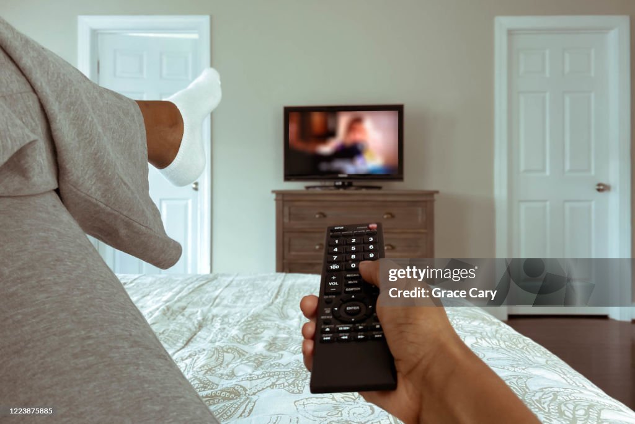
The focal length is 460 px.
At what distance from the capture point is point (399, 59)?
10.2 feet

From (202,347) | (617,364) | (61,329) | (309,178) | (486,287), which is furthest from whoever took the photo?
(309,178)

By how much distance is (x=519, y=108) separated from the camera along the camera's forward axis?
314cm

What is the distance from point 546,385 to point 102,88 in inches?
27.3

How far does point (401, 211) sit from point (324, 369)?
2.31 m

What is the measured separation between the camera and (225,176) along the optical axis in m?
3.17

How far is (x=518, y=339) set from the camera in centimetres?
82

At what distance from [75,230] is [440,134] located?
9.70 ft

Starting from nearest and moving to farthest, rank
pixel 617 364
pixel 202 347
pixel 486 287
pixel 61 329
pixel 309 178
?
pixel 61 329 → pixel 486 287 → pixel 202 347 → pixel 617 364 → pixel 309 178

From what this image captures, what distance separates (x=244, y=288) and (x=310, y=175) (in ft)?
5.85

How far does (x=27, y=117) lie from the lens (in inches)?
17.5

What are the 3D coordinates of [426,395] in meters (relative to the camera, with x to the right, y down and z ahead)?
(0.11, 0.18, 0.46)

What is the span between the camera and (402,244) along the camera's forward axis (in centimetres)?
271

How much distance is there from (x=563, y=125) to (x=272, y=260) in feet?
7.18

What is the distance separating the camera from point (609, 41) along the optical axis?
3.11 meters

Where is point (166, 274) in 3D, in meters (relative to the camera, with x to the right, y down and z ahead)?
(-0.48, 0.20, 1.46)

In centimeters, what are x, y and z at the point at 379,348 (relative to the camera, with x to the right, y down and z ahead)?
(6, 14, 47)

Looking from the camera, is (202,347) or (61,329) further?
(202,347)

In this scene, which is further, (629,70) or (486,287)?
(629,70)

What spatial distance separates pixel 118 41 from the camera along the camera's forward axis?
3229mm

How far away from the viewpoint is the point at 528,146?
10.3 feet

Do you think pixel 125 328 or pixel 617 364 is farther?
pixel 617 364

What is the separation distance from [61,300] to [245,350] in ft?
1.50
